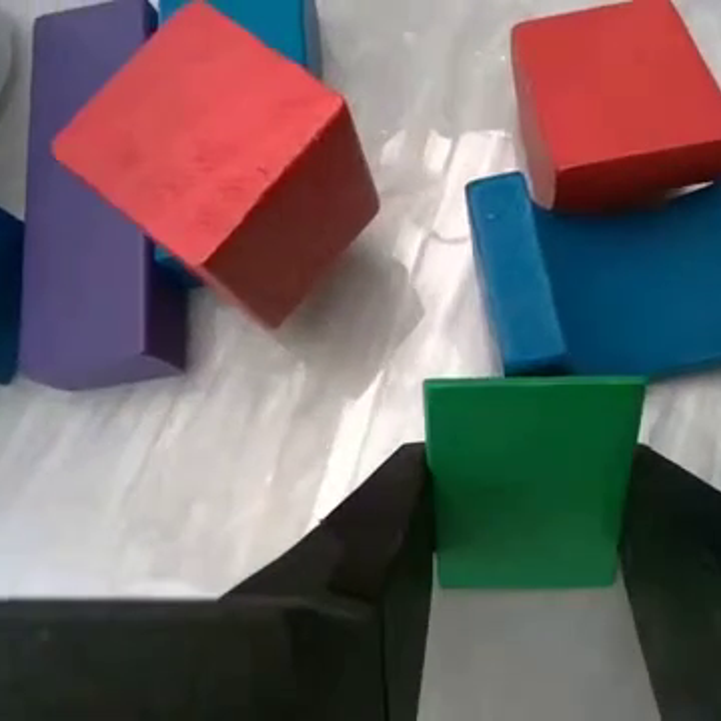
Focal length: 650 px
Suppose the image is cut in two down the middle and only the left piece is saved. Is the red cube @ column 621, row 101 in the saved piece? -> no
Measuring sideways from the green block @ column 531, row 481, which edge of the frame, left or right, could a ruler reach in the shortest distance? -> right
